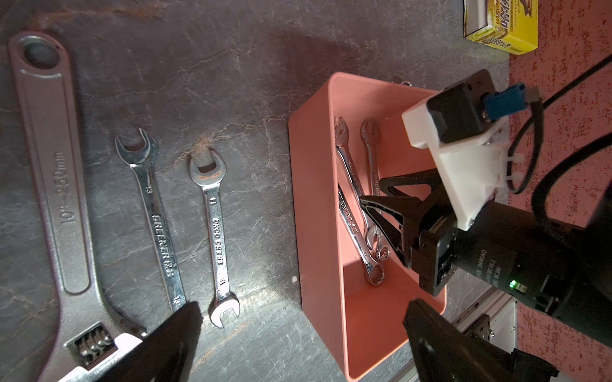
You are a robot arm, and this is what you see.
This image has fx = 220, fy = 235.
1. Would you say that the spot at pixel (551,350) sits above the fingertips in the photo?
No.
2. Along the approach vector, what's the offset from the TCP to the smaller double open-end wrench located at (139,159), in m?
Looks like 0.092 m.
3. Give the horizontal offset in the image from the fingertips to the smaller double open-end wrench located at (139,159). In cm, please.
12.4 cm left, approximately.
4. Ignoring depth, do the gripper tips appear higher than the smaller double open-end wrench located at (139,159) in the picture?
No.
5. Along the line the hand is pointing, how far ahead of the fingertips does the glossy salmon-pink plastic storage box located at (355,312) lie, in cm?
10.5 cm or so.
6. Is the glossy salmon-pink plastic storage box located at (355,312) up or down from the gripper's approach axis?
It's down.
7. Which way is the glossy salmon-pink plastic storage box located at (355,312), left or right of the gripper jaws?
Right, no doubt.
